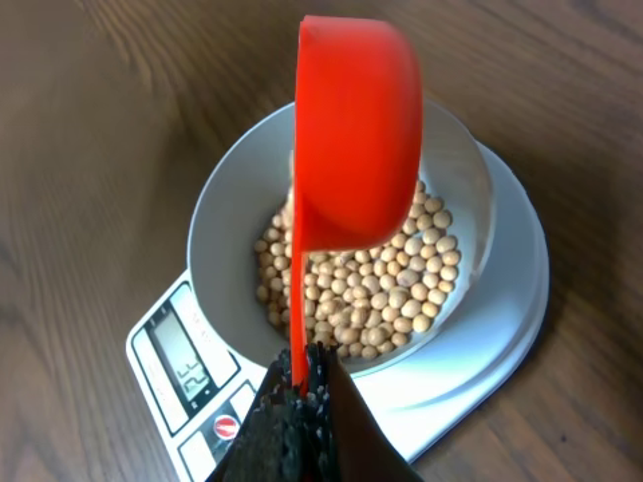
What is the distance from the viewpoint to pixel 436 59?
279mm

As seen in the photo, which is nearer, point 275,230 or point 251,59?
point 275,230

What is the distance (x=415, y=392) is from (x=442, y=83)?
0.616 feet

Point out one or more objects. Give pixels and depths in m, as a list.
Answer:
- white scale (498, 334): 0.171 m
- scale display (186, 355): 0.236 m
- white bowl (220, 220): 0.192 m
- orange scoop (358, 134): 0.101 m

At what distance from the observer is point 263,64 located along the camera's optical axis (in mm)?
336

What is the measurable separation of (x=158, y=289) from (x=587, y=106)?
27.3 cm

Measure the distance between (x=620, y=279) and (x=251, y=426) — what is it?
0.191m

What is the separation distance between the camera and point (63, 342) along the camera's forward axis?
0.976 feet

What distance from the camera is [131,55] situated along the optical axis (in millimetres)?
411

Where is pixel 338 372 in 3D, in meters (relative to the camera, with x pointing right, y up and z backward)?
(0.003, -0.025, -0.081)

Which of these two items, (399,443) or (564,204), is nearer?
(399,443)

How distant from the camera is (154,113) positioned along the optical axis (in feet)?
1.188

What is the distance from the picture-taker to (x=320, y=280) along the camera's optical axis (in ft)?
0.619

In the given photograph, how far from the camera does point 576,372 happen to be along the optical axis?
0.189 metres

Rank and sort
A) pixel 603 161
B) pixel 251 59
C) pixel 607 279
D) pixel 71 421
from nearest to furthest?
pixel 607 279 < pixel 603 161 < pixel 71 421 < pixel 251 59

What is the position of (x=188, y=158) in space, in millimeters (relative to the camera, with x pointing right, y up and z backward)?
(-102, 63, -325)

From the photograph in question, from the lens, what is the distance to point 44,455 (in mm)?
265

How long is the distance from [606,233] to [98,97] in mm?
420
